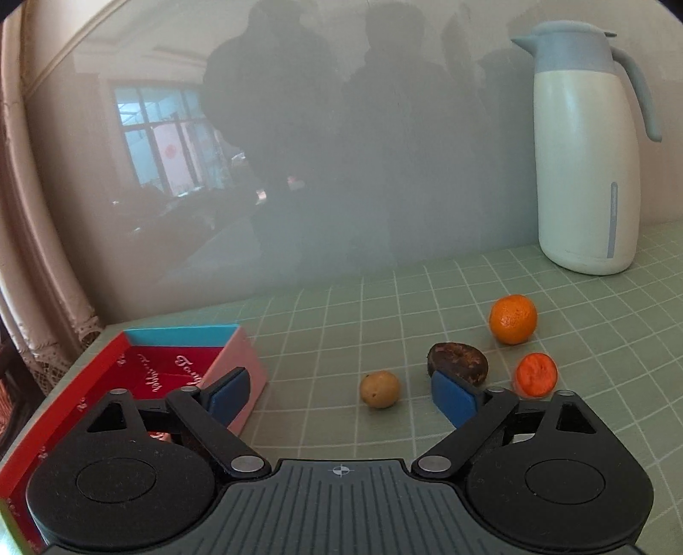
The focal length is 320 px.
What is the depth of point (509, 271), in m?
0.323
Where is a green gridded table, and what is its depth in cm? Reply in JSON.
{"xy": [598, 384], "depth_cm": 16.5}
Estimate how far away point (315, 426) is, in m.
0.212
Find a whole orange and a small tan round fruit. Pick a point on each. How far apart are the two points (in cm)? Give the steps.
Whole orange: at (512, 319), depth ≈ 21.4 cm
Small tan round fruit: at (379, 389), depth ≈ 20.2 cm
Offset in the image plane ≈ 11.1 cm
Depth offset = 21.4 - 20.2 = 1.2 cm
Distance = √(offset in the image plane² + depth offset²) = √(11.1² + 1.2²) = 11.2 cm
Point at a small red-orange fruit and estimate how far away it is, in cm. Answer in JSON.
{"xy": [536, 374], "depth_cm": 17.4}
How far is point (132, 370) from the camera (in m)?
0.289
